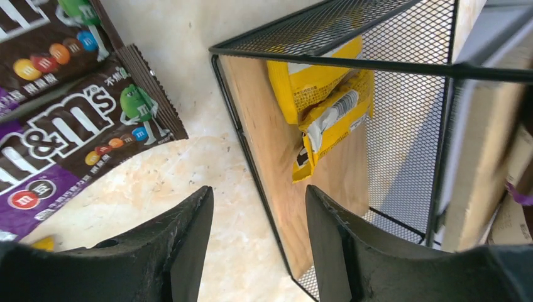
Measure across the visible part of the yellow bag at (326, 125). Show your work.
Physical size ≈ 10.5 cm
Edge pixels: (296, 156), (373, 81)
Size in the image = √((373 - 296)² + (156 - 81)²) = 107 px
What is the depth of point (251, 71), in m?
0.216
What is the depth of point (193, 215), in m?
0.105
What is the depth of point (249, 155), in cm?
24.6
